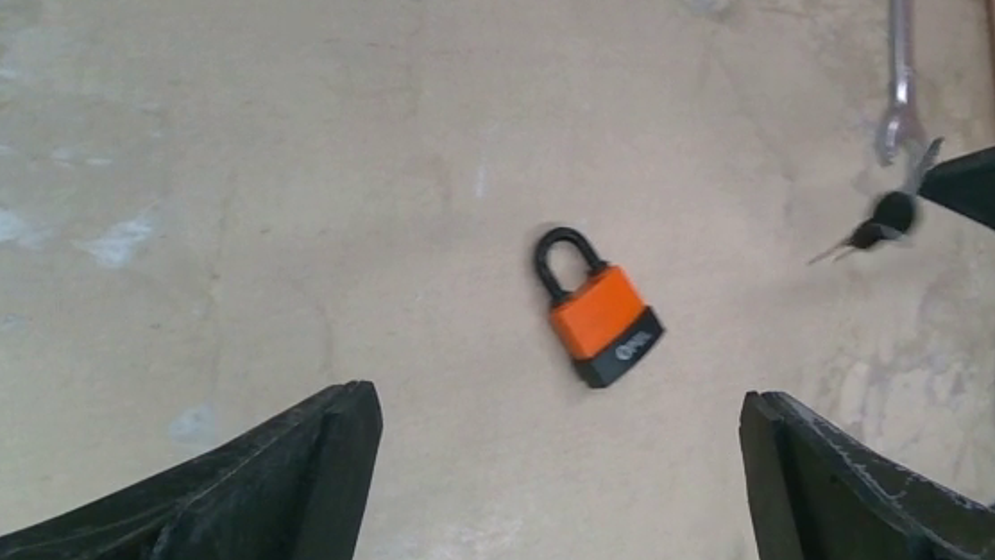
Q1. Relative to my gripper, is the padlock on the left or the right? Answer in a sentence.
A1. With the gripper as reference, the padlock sits to the right.

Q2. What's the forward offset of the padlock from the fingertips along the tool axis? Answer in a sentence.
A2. The along-axis distance from the fingertips to the padlock works out to 139 mm.

